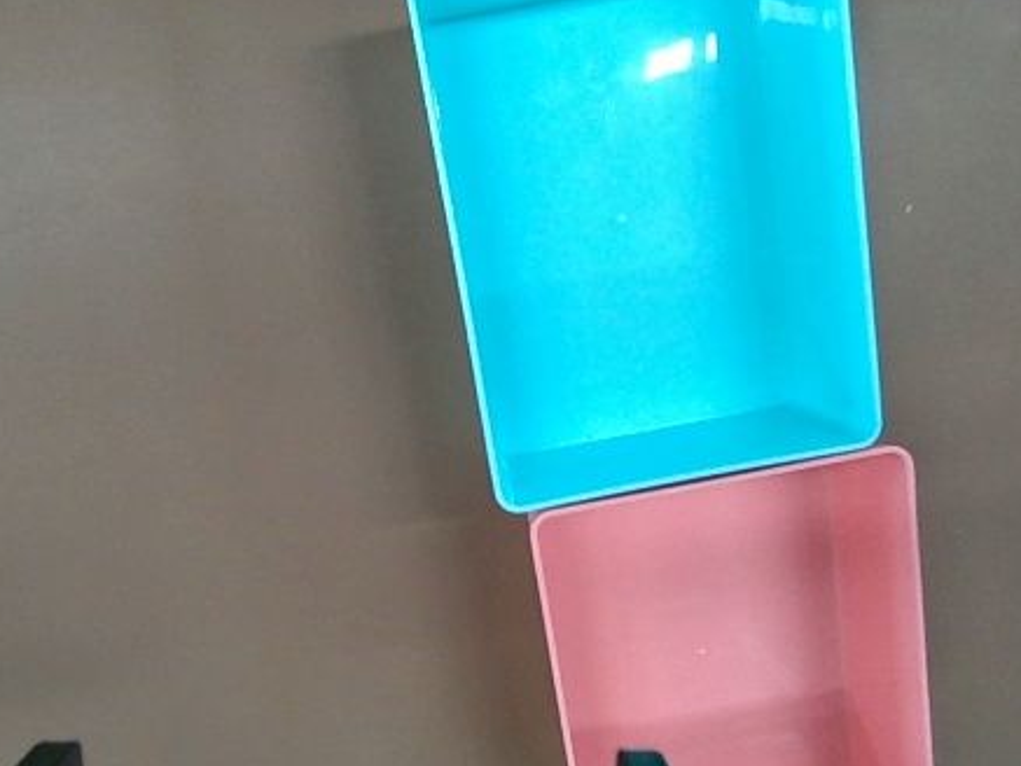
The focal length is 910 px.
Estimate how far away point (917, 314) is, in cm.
63.7
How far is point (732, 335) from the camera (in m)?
0.639
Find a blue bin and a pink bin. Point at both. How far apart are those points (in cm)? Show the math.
Blue bin: pixel (646, 204), depth ≈ 62.0 cm
Pink bin: pixel (739, 648), depth ≈ 68.9 cm
Gap across the image ≈ 33.3 cm
Depth gap = 68.9 - 62.0 = 6.9 cm
Distance = sqrt(gap across the image^2 + depth gap^2) = sqrt(33.3^2 + 6.9^2) = 34.0 cm
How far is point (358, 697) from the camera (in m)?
0.690
